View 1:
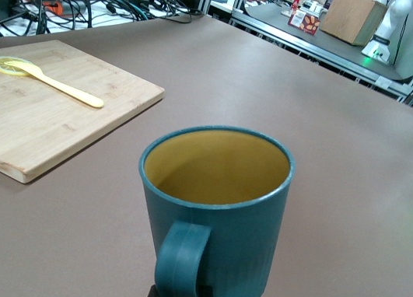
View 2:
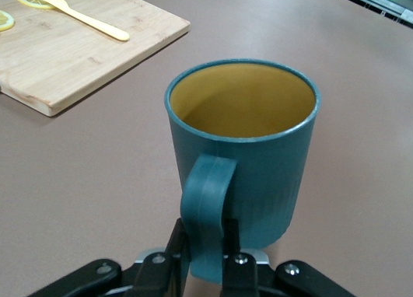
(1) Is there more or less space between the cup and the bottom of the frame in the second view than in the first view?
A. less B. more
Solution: B
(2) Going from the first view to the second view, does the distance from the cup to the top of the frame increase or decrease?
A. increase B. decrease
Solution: B
